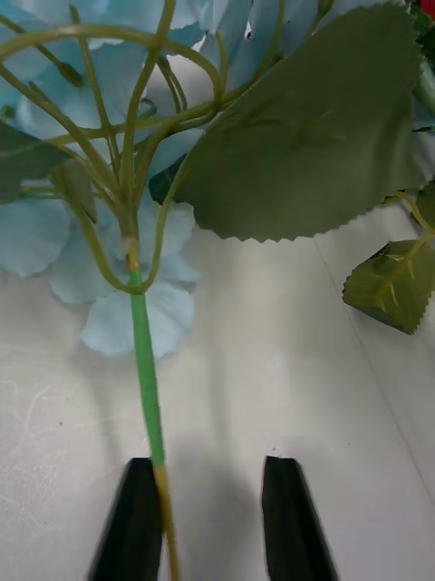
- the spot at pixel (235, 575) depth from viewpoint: 11.2 cm.
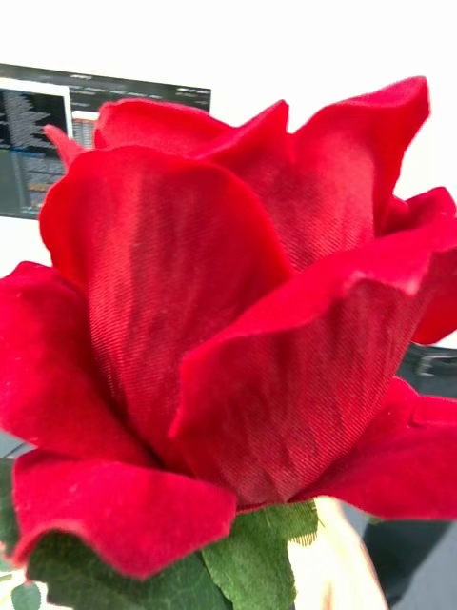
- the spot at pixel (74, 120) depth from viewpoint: 149.7 cm.
